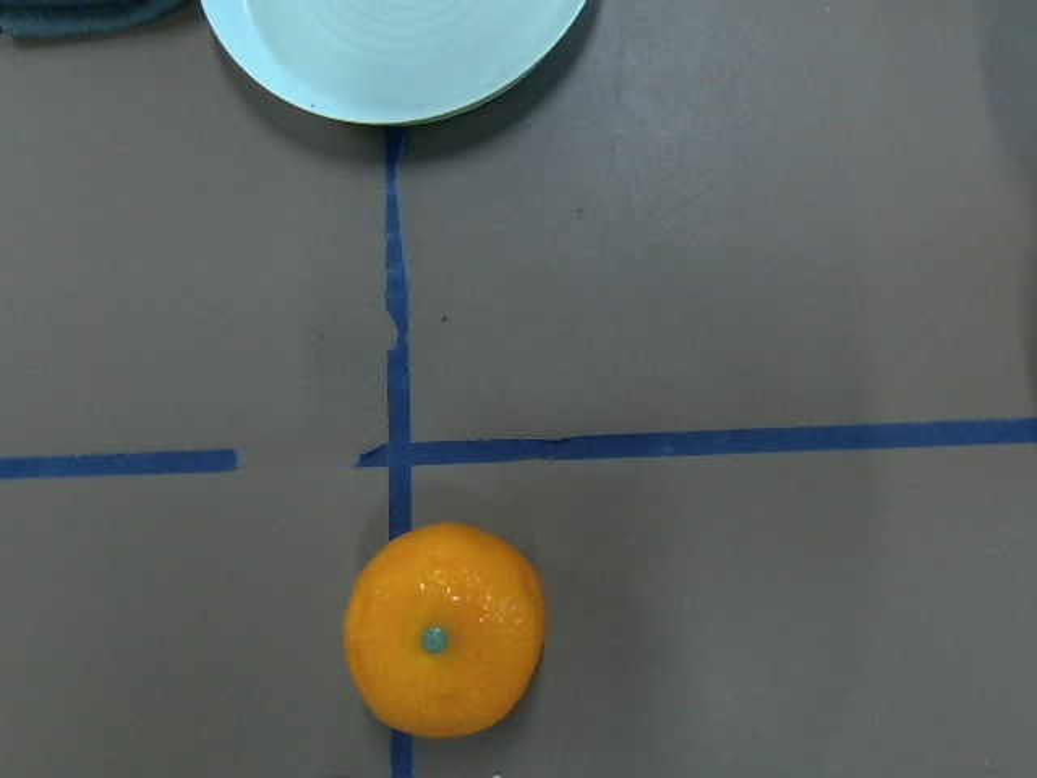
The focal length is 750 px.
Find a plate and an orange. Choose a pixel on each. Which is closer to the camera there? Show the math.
Plate: pixel (350, 60), depth ≈ 33.5 cm
Orange: pixel (444, 615), depth ≈ 25.5 cm
Depths: 25.5 < 33.5
Answer: orange
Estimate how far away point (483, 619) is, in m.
0.26
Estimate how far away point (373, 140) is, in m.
0.33
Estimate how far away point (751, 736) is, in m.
0.29
